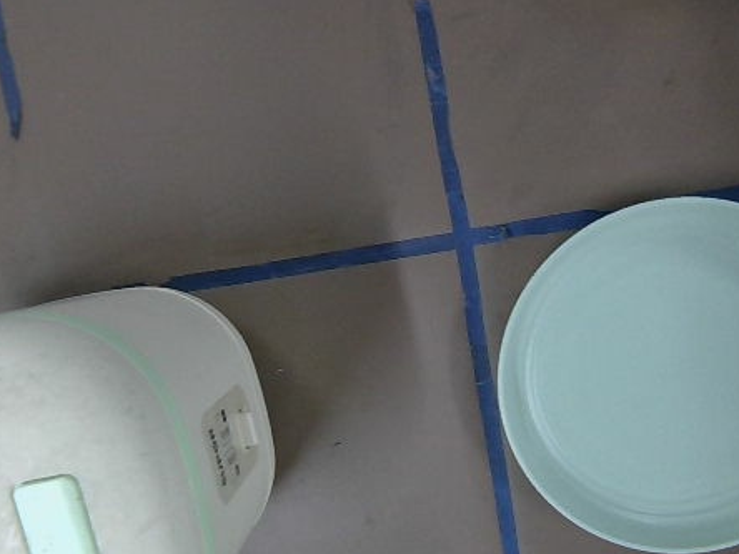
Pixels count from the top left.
Operator: Find the depth of the spot at pixel x=390, y=49. Tell me briefly.
Robot: Estimated at 43.7cm.
Operator: For this image, determine the depth of the spot at pixel x=420, y=245. Tell me briefly.
Robot: Close to 44.7cm.
Operator: Looking at this photo, what's the depth of the spot at pixel x=287, y=405? Answer in a sentence.
Robot: It's roughly 46.7cm from the lens.
Operator: camera to the spot at pixel x=210, y=217 distance pls
Tell me briefly.
Robot: Somewhere near 46.0cm.
